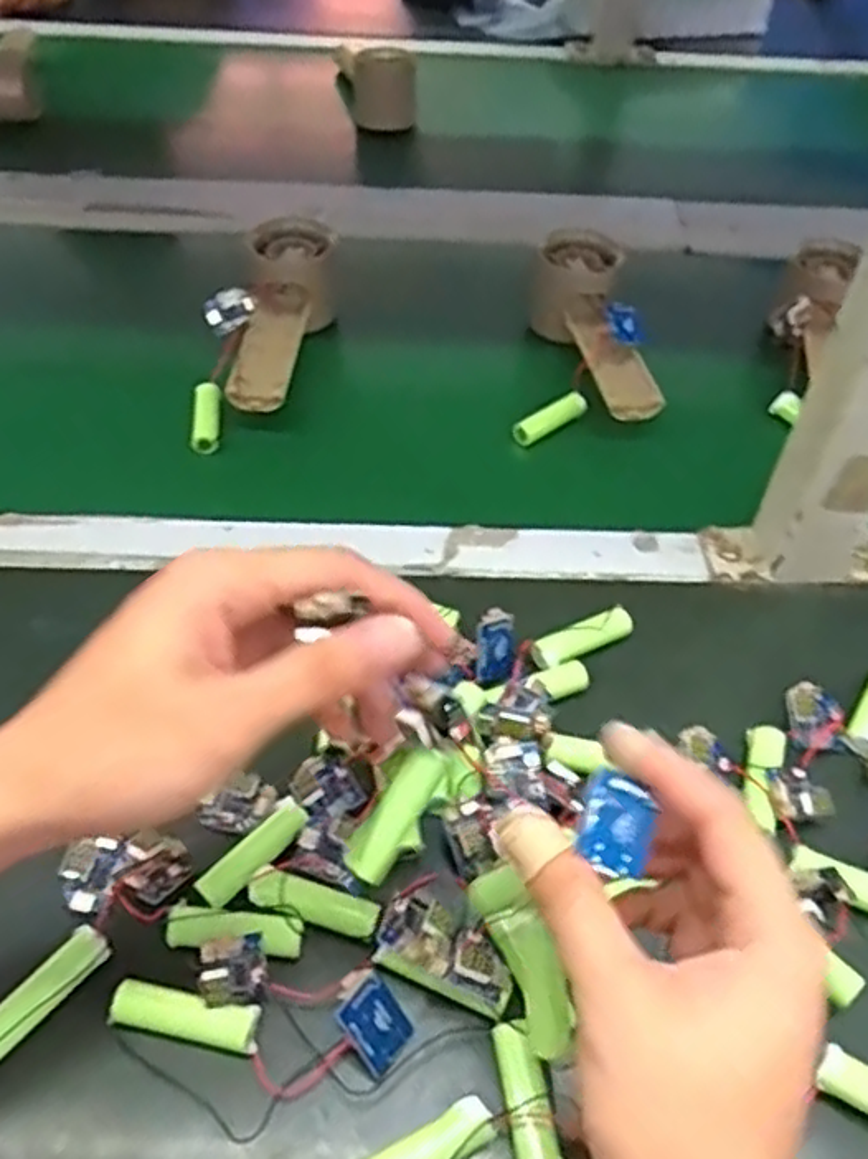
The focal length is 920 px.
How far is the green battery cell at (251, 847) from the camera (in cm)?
36.4
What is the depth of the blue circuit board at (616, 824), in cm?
27.5
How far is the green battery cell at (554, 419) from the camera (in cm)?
56.1
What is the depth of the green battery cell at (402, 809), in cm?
30.3
